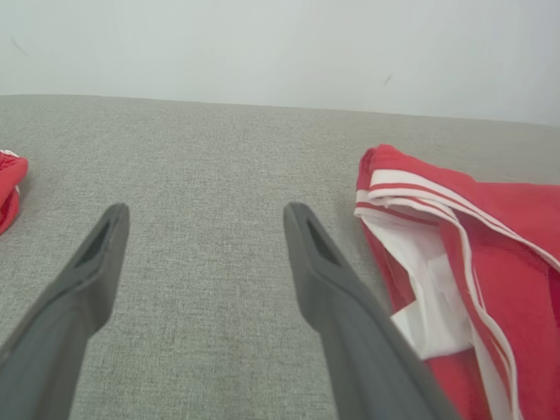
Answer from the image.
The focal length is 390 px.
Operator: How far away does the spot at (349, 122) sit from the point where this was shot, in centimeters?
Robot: The spot at (349, 122) has a depth from the camera of 43.3 centimeters.
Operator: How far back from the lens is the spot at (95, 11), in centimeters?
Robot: The estimated depth of the spot at (95, 11) from the camera is 50.8 centimeters.
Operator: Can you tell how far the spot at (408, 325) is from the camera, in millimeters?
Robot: From the viewpoint of this photo, the spot at (408, 325) is 202 millimeters away.
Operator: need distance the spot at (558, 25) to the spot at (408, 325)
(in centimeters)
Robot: The distance of the spot at (558, 25) from the spot at (408, 325) is about 64.6 centimeters.
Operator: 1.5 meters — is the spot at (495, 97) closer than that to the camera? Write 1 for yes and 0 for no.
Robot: 1
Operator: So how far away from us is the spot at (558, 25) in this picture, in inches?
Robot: The camera is separated from the spot at (558, 25) by 24.9 inches.
